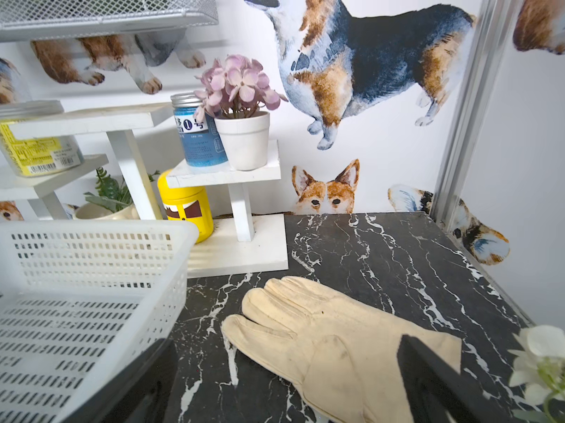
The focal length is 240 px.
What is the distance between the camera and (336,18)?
0.401 meters

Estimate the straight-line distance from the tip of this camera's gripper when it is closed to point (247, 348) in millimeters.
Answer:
196

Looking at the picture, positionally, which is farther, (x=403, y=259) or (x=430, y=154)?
(x=430, y=154)

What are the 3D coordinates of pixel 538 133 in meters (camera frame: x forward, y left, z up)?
(0.296, -0.326, 0.093)

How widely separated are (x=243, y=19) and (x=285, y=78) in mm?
111

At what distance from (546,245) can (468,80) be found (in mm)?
267

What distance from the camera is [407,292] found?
1.097 ft

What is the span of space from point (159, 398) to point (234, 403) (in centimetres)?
19.0

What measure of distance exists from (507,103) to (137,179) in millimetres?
561

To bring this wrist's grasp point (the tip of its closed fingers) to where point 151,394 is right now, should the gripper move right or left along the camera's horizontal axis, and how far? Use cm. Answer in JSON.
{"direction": "left", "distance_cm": 4.5}

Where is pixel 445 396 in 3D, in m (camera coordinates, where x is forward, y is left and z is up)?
(0.071, -0.050, -0.053)

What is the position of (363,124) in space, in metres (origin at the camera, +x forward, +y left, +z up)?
(0.471, -0.161, 0.161)

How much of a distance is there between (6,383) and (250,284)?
279mm

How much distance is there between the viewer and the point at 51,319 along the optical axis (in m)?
0.329

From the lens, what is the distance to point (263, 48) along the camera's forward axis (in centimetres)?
43.2

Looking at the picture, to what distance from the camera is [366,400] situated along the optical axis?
0.220 metres

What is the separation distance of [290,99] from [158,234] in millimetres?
326

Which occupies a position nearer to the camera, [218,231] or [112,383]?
[112,383]

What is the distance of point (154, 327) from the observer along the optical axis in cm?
22.9

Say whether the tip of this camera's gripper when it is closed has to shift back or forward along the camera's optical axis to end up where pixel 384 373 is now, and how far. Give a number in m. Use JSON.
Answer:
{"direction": "forward", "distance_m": 0.145}

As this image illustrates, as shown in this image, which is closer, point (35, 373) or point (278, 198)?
point (35, 373)

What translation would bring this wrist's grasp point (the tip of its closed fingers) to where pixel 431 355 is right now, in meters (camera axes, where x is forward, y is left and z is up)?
(-0.014, -0.049, 0.005)

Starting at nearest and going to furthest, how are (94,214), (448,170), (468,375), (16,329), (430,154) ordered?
1. (468,375)
2. (16,329)
3. (94,214)
4. (448,170)
5. (430,154)

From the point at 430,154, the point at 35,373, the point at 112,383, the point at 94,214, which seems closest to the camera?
the point at 112,383

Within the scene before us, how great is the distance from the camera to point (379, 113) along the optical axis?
1.508 feet

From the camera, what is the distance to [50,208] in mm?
393

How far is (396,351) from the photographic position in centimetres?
25.6
